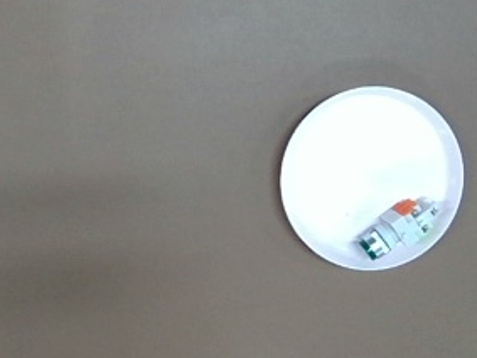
* **the white plate at [375, 147] physical width (centimetres):** 18.3
* **the white plate at [375, 147] distance from lens (centimetres):** 65.4
